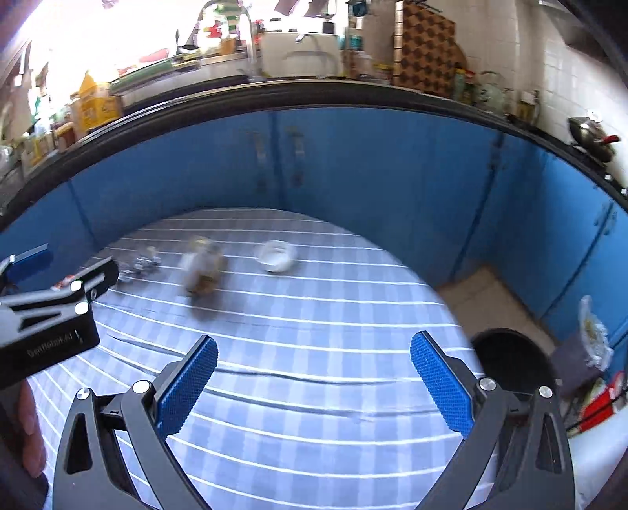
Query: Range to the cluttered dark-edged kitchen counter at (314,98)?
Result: The camera is 33.0 cm from the cluttered dark-edged kitchen counter at (314,98).
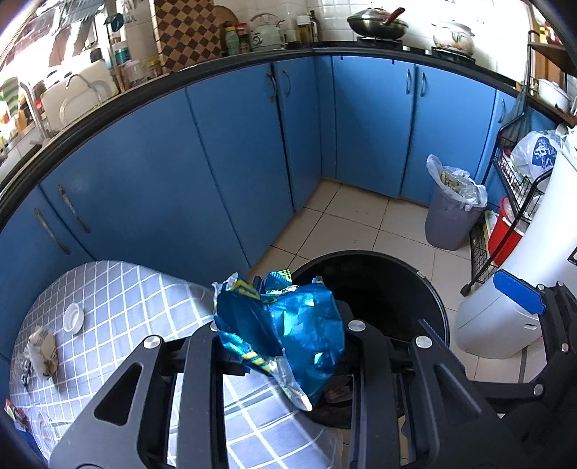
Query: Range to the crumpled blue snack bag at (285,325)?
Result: The camera is 6.6 cm from the crumpled blue snack bag at (285,325).
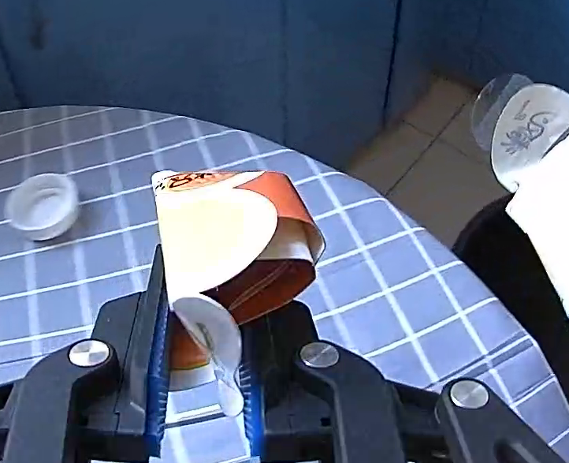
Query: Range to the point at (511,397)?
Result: The camera is 19.0 cm from the point at (511,397).
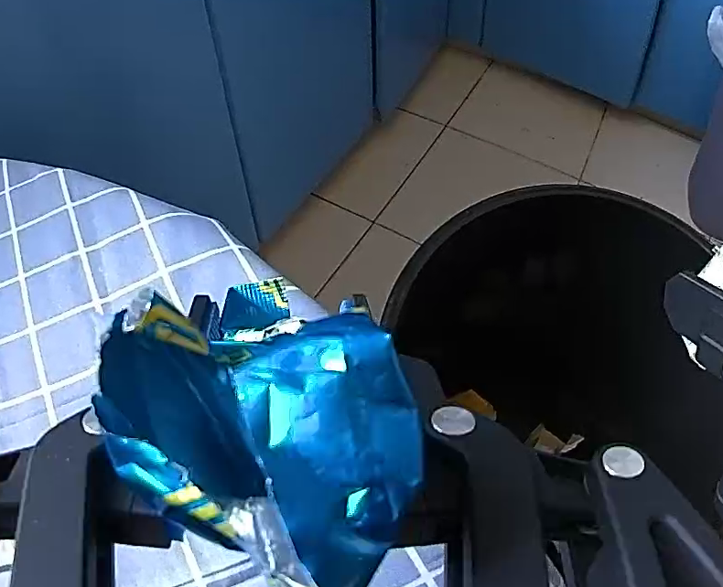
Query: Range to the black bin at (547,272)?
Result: The camera is 35.4 cm from the black bin at (547,272).
